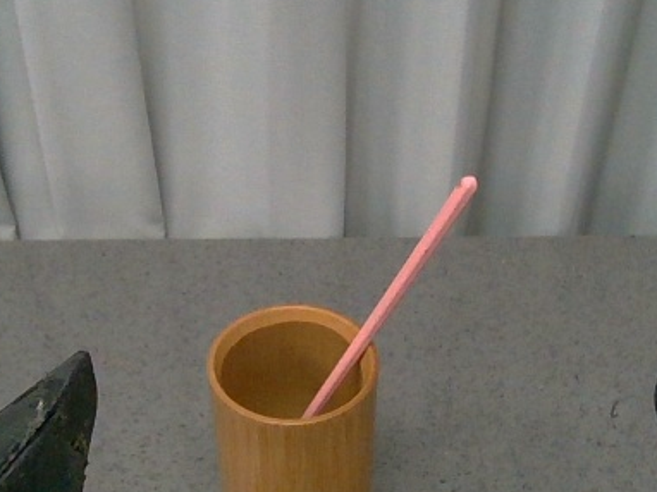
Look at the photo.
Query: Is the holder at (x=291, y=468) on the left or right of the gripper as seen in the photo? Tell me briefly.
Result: Left, judging by the image.
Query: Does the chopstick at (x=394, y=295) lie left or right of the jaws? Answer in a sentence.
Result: That's right.
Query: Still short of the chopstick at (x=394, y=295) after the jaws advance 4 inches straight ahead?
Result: Yes
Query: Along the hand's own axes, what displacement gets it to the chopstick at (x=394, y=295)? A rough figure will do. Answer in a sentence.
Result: Go 1 inch right, 5 inches down and 7 inches forward.
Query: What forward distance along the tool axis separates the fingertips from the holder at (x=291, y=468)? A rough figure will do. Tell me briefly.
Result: Approximately 5 inches.
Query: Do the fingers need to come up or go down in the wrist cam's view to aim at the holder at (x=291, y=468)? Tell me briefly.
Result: Down, toward the holder at (x=291, y=468).
